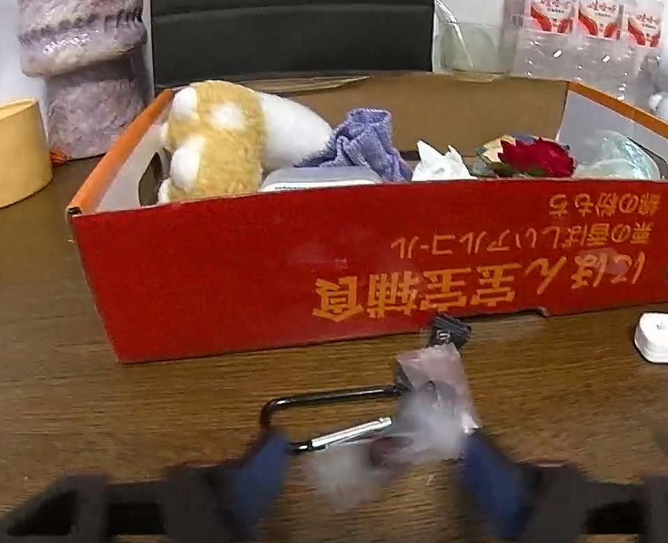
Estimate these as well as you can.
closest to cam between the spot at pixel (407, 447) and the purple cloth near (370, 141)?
the spot at pixel (407, 447)
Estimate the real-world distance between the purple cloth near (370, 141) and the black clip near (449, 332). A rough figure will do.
11 cm
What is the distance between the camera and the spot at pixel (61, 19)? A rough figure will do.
39 cm
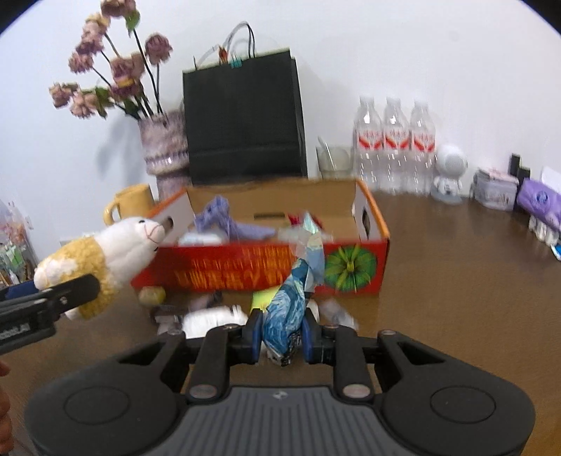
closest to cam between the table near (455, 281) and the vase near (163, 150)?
the table
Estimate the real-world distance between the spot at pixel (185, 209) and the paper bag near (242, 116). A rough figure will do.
22 cm
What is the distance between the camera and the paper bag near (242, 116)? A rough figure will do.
48 cm
